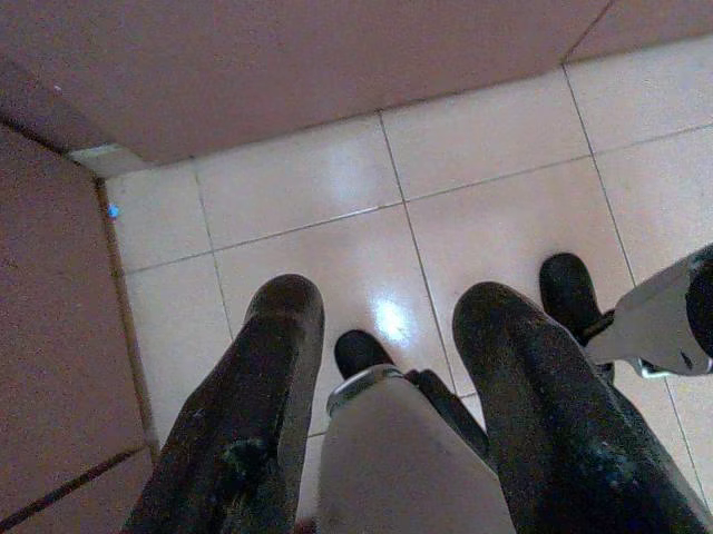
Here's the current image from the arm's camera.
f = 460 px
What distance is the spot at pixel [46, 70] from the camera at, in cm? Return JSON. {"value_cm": 41}
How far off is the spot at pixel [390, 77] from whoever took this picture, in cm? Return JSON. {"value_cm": 58}
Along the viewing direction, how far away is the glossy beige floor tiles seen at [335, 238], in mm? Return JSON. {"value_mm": 662}
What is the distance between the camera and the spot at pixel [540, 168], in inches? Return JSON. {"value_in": 26}
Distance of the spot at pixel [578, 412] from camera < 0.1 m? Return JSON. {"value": true}
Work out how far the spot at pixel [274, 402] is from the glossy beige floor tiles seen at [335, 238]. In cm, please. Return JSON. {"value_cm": 60}
